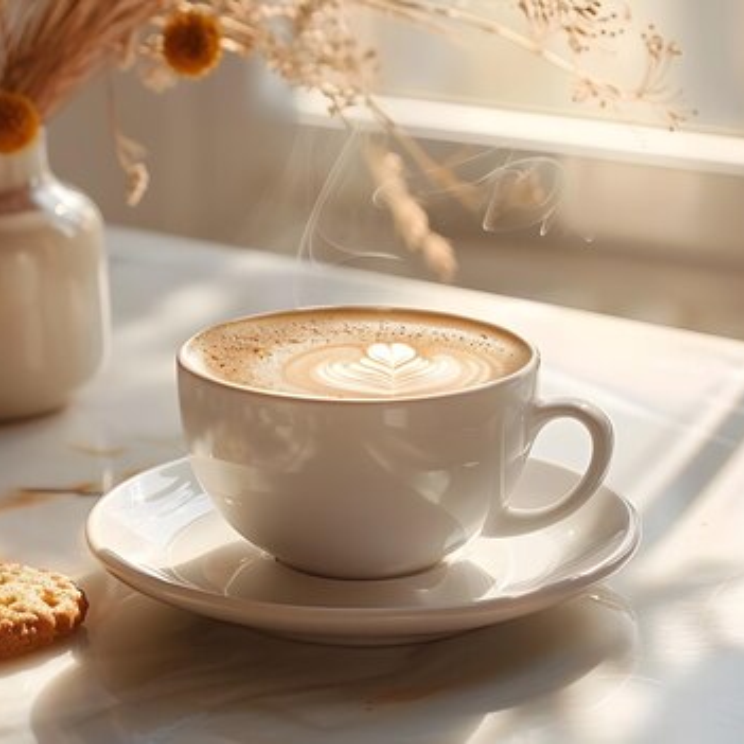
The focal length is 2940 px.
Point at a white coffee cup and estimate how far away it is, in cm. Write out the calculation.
Location: (369, 448)
Edges: (187, 435), (607, 465)
Span in the image = sqrt((607 - 187)^2 + (465 - 435)^2) = 421 px
Real span ≈ 11.3 cm
Depth = focal length * real span / span in the image = 2940 * 11.3 / 421 = 78.9 cm
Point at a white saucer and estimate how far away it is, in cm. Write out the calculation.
Location: (352, 613)
Edges: (94, 554), (620, 567)
Span in the image = sqrt((620 - 94)^2 + (567 - 554)^2) = 526 px
Real span ≈ 14.5 cm
Depth = focal length * real span / span in the image = 2940 * 14.5 / 526 = 81.0 cm
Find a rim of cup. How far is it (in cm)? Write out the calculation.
Location: (359, 399)
Edges: (176, 352), (537, 357)
Span in the image = sqrt((537 - 176)^2 + (357 - 352)^2) = 361 px
Real span ≈ 10.0 cm
Depth = focal length * real span / span in the image = 2940 * 10.0 / 361 = 81.4 cm
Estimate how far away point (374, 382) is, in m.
0.811
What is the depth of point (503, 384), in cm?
79.3
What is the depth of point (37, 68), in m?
0.976
